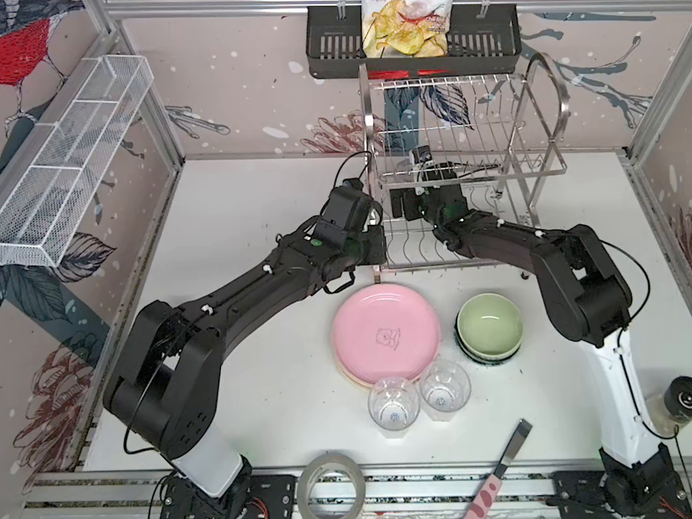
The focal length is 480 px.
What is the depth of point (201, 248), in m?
1.067
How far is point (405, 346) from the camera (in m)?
0.884
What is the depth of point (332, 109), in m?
1.186
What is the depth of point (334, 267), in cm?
65.2
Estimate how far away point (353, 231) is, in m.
0.708
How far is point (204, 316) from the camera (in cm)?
48.9
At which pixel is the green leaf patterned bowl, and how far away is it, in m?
(486, 345), 0.876 m
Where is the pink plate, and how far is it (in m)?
(383, 330), 0.908 m
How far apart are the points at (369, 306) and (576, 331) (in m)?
0.435
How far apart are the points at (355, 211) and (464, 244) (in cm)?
21.4
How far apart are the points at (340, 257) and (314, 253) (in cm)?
4.3
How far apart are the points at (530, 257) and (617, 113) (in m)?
0.753
